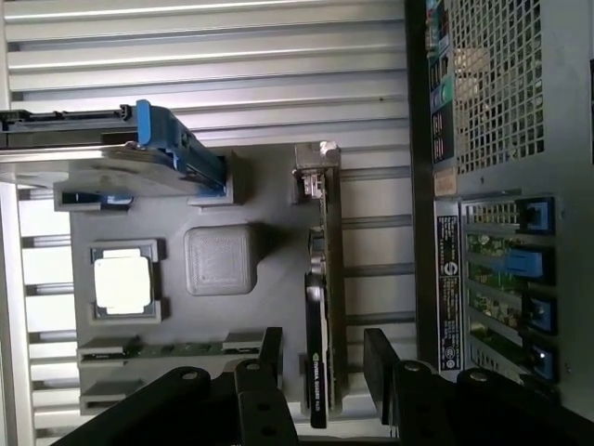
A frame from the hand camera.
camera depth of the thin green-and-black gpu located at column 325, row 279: 216 millimetres
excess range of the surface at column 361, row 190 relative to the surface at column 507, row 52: 122 millimetres
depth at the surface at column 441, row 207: 278 millimetres
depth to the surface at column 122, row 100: 299 millimetres
